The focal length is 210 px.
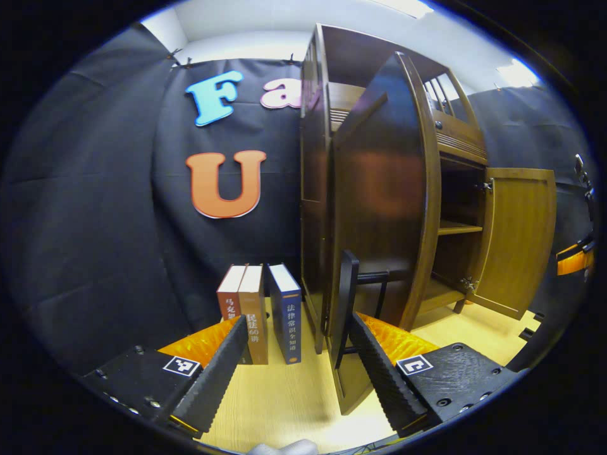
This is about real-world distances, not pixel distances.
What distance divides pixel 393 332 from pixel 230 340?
0.344ft

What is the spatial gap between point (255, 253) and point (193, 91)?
840 millimetres

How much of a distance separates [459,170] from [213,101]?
38.64 inches

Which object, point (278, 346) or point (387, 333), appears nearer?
point (387, 333)

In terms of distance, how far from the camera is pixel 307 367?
0.39 metres

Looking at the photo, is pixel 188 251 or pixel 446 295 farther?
pixel 188 251

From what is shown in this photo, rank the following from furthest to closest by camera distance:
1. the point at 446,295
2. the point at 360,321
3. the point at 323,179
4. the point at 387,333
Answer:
1. the point at 446,295
2. the point at 323,179
3. the point at 360,321
4. the point at 387,333

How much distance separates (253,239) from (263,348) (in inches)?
18.53

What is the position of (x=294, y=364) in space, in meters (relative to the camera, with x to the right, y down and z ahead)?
(-0.020, 0.388, 0.397)

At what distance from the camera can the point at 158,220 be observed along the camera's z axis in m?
0.60

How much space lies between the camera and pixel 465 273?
0.53m

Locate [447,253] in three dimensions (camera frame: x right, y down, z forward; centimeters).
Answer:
(55.4, 11.2, 63.1)

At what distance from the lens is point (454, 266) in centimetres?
58.9

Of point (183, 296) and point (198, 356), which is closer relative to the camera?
point (198, 356)

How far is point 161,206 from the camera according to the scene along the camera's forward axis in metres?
0.60

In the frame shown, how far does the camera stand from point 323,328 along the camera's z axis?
41.3cm

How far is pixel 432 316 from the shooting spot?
0.53 metres

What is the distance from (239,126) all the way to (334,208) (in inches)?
24.11

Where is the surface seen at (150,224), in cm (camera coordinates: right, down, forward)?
(-50.0, -1.3, 52.6)

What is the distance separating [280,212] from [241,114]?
1.611 ft

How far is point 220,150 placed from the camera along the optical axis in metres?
0.67

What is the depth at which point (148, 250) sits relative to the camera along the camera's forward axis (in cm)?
50.8

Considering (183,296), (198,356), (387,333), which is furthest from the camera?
(183,296)
